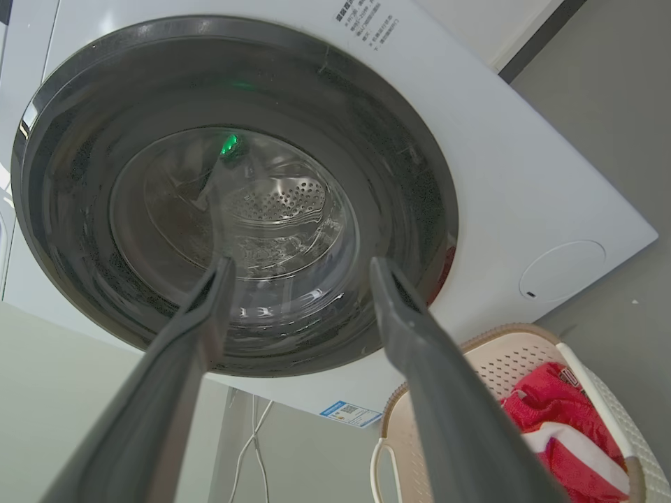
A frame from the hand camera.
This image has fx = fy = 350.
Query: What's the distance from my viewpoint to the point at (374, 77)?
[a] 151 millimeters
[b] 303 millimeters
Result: b
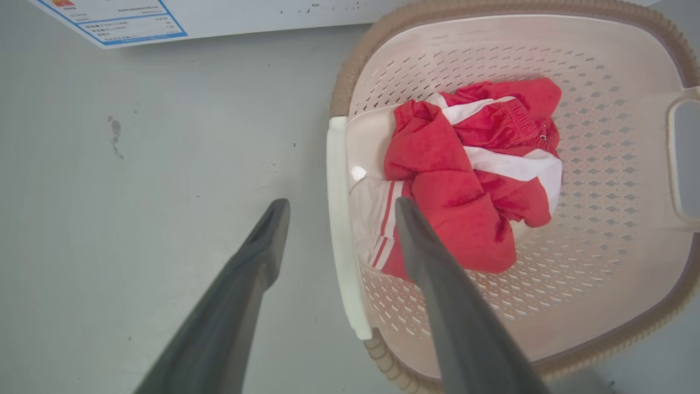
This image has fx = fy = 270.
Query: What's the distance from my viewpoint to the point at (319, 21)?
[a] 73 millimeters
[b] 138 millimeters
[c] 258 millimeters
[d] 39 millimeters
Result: c
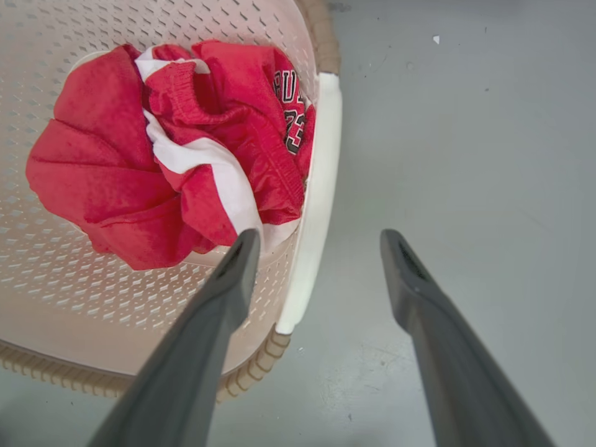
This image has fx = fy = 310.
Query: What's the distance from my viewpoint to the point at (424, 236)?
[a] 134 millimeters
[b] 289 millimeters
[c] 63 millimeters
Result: b
